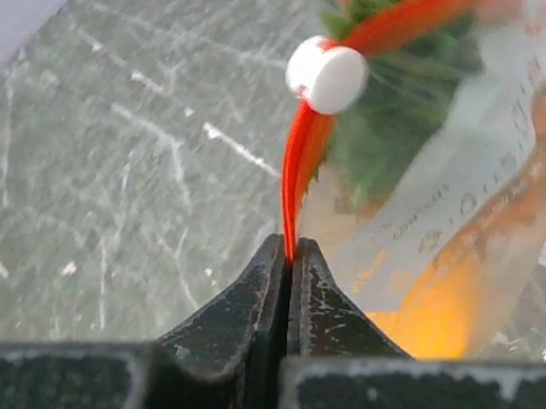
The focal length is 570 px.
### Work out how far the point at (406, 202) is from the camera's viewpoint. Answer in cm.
about 16.9 centimetres

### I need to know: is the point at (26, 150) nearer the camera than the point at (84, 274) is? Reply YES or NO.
NO

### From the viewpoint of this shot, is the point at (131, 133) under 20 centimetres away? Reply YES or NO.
NO

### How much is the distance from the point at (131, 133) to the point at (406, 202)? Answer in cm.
about 43.8 centimetres

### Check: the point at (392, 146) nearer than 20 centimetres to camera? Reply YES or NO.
YES

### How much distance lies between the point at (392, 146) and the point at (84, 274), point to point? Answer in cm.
about 41.7 centimetres

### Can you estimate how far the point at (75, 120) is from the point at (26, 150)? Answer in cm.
about 5.9 centimetres

